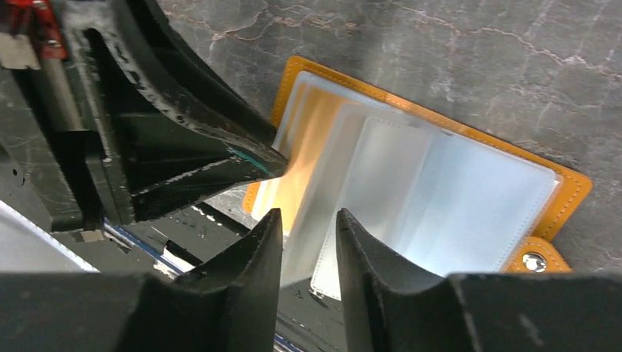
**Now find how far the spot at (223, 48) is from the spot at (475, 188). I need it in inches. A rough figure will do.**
6 inches

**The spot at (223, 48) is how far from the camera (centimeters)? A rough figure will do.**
20 centimeters

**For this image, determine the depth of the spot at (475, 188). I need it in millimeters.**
163 millimeters

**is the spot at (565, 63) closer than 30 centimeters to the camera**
Yes

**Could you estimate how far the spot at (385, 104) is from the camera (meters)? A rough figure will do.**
0.17 meters

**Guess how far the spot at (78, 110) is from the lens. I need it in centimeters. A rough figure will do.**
10 centimeters

